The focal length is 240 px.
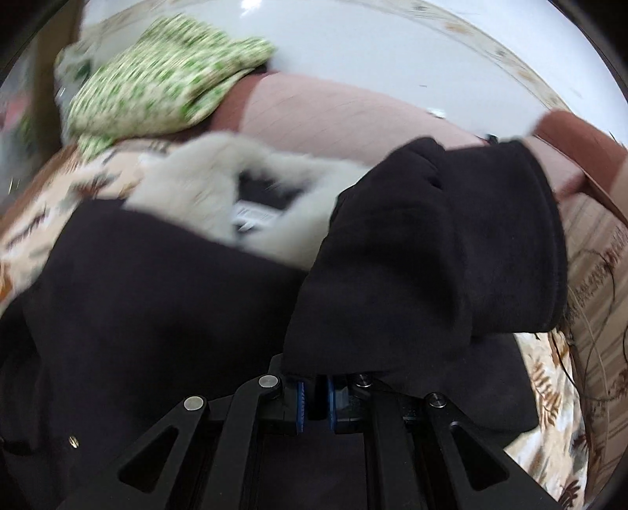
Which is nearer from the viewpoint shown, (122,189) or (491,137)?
(122,189)

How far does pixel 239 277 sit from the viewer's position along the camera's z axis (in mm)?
153

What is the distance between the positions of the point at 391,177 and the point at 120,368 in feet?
0.626

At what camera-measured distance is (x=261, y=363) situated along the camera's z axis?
0.134 m

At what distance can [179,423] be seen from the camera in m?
0.057

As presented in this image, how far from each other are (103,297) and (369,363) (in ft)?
0.563

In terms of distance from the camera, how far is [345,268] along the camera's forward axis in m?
0.108

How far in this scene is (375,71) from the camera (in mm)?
504

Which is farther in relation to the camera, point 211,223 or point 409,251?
point 211,223

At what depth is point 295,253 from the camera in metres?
0.206

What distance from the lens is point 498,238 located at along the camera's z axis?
0.113 metres

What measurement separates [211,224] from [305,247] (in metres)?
0.098

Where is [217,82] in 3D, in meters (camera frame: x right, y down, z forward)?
(-0.192, -0.389, 0.360)

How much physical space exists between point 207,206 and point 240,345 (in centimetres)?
15.6

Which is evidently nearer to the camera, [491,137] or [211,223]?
[211,223]

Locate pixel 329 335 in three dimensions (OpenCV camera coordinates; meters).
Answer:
(0.008, 0.026, 0.095)

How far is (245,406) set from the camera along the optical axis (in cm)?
6.8

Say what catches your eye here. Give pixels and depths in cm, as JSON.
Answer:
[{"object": "black sleeve", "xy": [451, 243], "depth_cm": 9.9}, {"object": "fur collar", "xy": [204, 184], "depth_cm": 23.2}, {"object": "small white tag", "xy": [251, 216], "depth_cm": 28.2}]
